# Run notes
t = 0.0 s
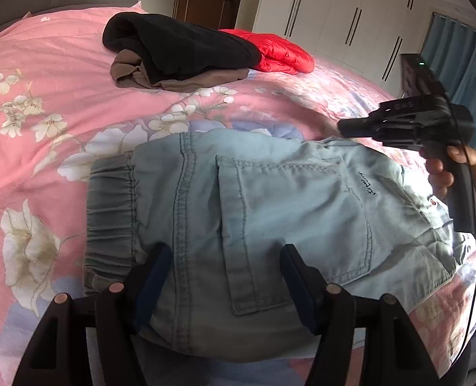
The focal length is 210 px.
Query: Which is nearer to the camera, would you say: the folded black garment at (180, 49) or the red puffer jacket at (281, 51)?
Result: The folded black garment.
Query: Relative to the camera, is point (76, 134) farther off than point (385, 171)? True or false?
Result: False.
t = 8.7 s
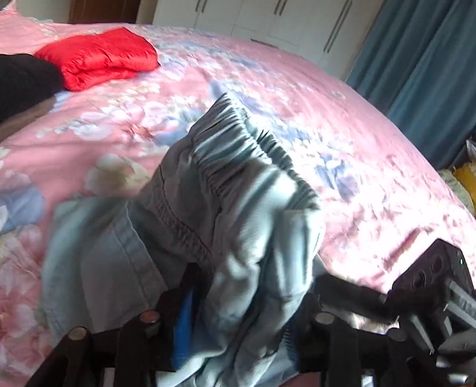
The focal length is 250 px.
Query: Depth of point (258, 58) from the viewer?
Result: 35.5 inches.
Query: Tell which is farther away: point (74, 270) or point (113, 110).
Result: Point (113, 110).
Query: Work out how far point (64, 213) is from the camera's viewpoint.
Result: 7.6 inches.
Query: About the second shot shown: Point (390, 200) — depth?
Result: 17.1 inches.
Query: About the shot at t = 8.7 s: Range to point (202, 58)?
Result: 25.6 inches.
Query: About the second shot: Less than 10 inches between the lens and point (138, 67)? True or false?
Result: False.
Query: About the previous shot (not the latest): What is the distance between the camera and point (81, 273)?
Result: 3.5 inches.
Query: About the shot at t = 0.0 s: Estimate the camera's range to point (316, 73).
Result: 21.1 inches.
